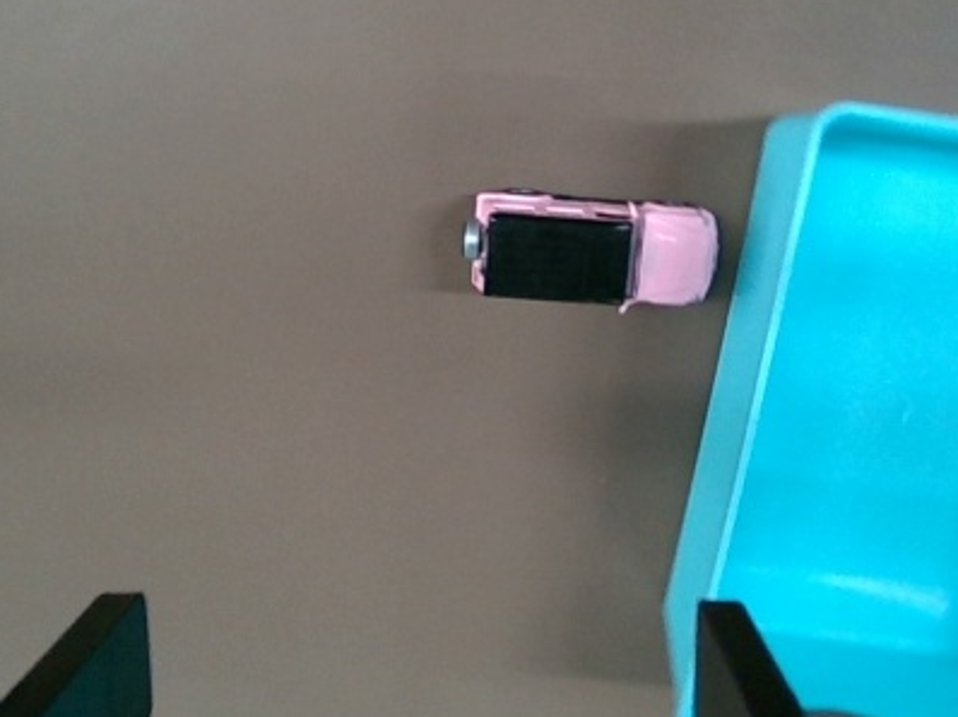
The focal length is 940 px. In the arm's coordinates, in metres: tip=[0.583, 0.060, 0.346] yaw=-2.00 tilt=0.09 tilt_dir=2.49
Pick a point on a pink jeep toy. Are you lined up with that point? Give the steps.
Pink jeep toy: pixel (588, 256)
Where the gripper would land: (476, 276)
Error right in the image ~ 0.055 m
Error up in the image ~ 0.011 m
Image right, in the arm's axes = (cos(yaw), sin(yaw)) = (cos(-2.00), sin(-2.00)) = (-0.416, -0.909)
Image up, in the arm's axes = (-sin(yaw), cos(yaw)) = (0.909, -0.416)
Move = error right * image right + error up * image up = 0.055 * (-0.416, -0.909) + 0.011 * (0.909, -0.416) = (-0.013, -0.055) m
New position = tip + move = (0.583, 0.060) + (-0.013, -0.055) = (0.570, 0.005) m
Distance to move = sqrt((-0.013)**2 + (-0.055)**2) = 0.057 m
Lined up (within 0.02 m)? 0.057 >= 0.02, so no
